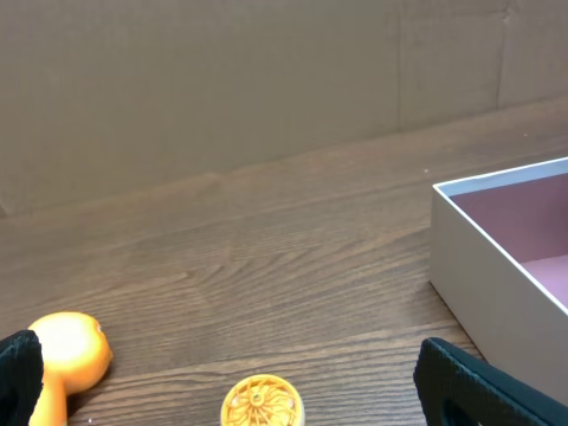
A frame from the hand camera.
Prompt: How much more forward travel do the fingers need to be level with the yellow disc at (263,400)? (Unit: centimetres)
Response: 9.1 centimetres

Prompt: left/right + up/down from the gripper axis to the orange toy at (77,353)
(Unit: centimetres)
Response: left: 11.3 centimetres; down: 14.2 centimetres

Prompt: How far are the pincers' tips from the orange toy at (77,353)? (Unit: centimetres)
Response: 22.6 centimetres

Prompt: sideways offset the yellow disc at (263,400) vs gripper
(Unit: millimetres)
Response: right: 19 millimetres

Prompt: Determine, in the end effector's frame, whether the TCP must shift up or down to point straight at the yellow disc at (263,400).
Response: down

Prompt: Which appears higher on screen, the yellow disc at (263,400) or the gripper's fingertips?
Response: the gripper's fingertips

